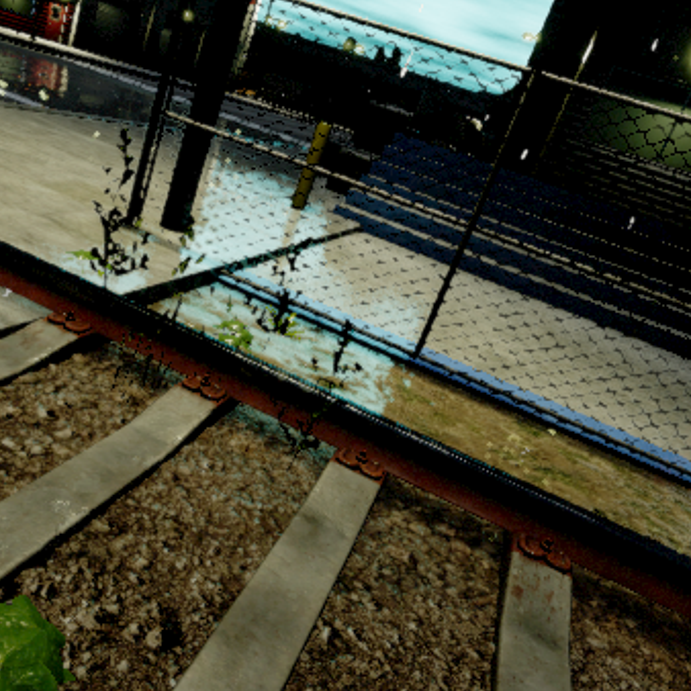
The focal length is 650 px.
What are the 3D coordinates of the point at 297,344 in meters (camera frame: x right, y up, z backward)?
(-0.35, 0.01, -4.49)

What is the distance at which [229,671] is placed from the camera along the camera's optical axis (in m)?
1.67

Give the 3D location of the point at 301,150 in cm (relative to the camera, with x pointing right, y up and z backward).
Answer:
(-147, 617, -2042)

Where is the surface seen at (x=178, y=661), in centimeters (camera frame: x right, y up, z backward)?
(-45, -83, -171)

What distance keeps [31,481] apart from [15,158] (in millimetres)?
5023

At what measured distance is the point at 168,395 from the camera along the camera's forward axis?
9.08 feet

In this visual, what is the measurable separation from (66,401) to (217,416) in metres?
0.65

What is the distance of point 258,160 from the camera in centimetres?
1333

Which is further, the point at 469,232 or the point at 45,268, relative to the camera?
the point at 469,232

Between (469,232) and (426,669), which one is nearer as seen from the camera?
(426,669)

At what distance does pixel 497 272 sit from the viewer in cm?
950

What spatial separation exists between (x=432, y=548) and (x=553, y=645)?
0.53m

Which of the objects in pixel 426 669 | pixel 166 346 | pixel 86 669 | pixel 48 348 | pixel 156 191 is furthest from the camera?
pixel 156 191

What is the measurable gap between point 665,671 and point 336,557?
1.23m

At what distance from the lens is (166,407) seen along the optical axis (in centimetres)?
270

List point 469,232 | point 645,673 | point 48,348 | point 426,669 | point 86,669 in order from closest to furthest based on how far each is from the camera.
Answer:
point 86,669
point 426,669
point 645,673
point 48,348
point 469,232

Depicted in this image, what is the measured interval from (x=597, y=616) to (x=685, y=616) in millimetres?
317

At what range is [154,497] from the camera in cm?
226

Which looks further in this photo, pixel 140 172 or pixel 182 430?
pixel 140 172

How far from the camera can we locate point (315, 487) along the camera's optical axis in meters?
2.57

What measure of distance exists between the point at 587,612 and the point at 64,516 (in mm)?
1969

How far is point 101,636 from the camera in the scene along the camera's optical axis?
1683 mm

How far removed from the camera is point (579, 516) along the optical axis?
8.92 ft
